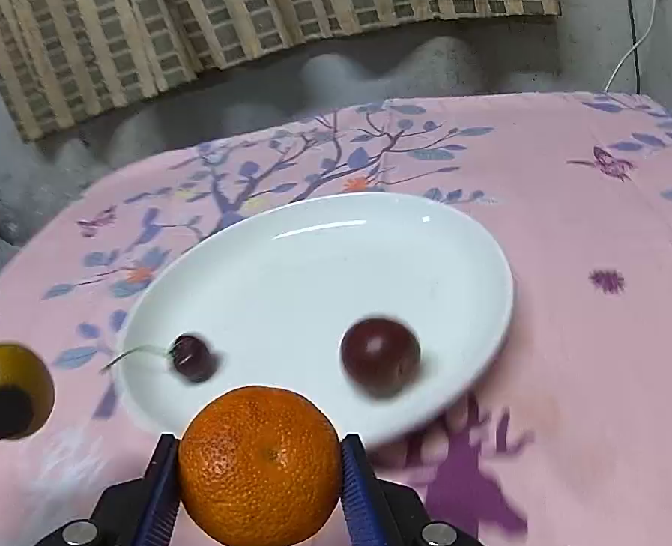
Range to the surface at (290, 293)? 33.6 cm
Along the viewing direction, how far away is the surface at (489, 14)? 76.0 cm
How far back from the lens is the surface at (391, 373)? 22.2 cm
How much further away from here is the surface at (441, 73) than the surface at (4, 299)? 52.6 cm
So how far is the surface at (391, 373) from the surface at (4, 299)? 47.9 cm
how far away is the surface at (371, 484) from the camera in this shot 9.6 cm
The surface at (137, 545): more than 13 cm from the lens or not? no
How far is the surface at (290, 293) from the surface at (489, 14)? 75.3 cm
